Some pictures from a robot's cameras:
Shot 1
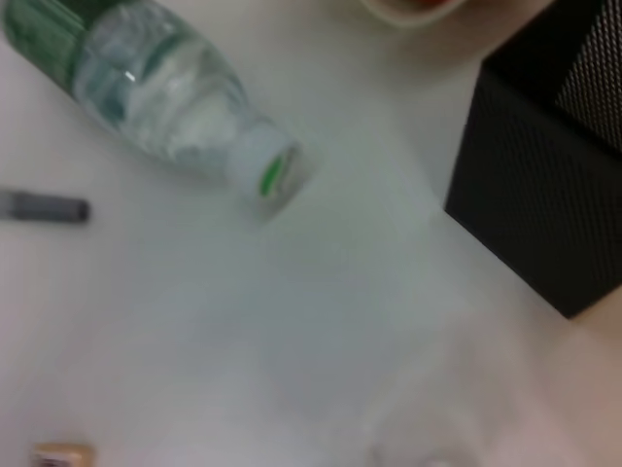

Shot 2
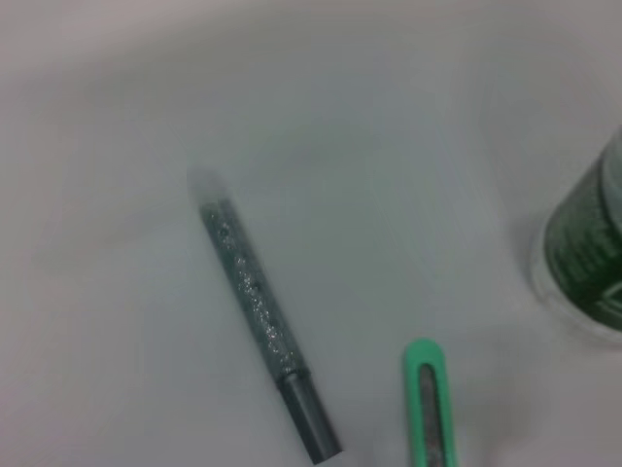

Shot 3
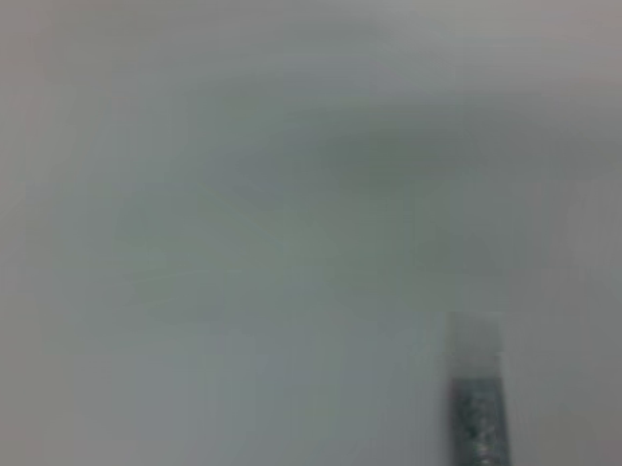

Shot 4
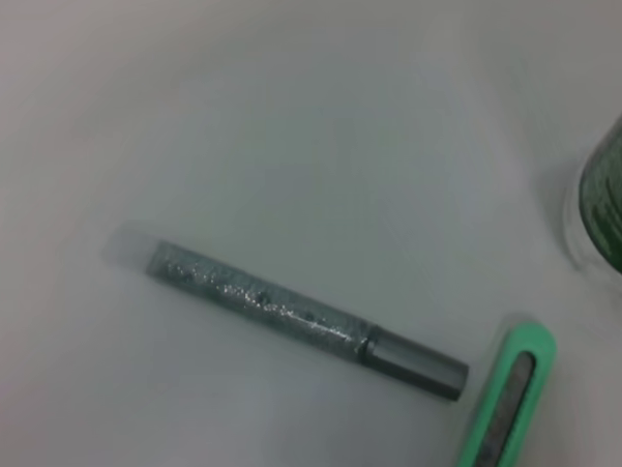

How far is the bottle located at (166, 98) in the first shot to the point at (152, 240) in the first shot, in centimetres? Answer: 6.6
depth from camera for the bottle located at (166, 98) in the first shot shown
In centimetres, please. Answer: 24.8
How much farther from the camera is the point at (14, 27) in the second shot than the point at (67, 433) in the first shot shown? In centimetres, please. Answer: 5.6
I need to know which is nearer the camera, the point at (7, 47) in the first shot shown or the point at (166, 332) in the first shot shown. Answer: point at (166, 332) in the first shot shown
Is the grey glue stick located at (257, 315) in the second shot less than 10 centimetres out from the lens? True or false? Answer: false
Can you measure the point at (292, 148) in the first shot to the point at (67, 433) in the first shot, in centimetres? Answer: 15.0
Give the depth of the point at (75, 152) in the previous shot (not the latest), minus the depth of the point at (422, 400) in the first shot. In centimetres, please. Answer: 3.9
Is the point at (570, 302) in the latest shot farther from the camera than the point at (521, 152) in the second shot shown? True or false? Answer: false
